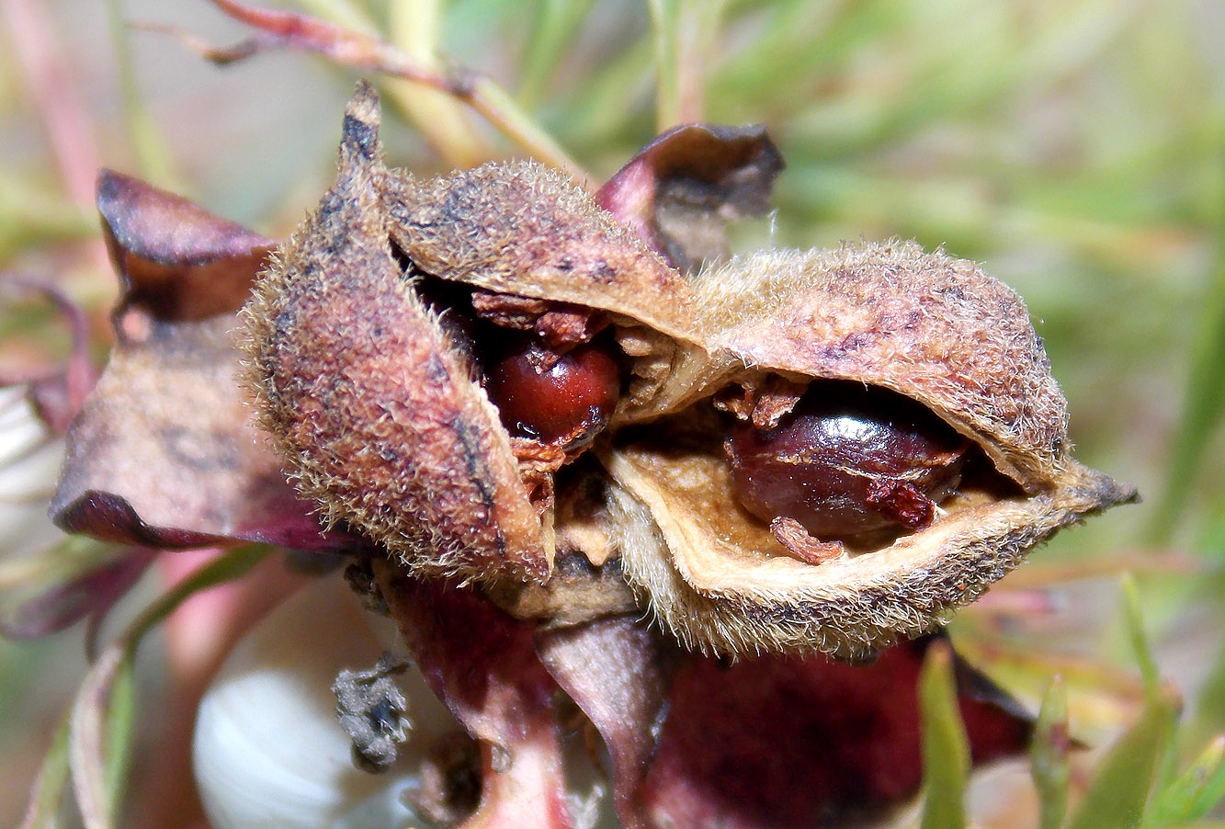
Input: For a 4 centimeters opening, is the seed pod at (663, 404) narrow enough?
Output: Yes.
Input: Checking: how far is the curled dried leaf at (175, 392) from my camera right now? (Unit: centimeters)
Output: 6.7 centimeters.
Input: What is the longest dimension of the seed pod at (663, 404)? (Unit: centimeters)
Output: 3.6 centimeters.
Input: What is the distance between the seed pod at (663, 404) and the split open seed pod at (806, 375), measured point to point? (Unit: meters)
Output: 0.006 meters.
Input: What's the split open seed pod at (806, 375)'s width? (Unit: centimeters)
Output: 1.7 centimeters.
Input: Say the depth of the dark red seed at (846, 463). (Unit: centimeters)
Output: 5.9 centimeters.
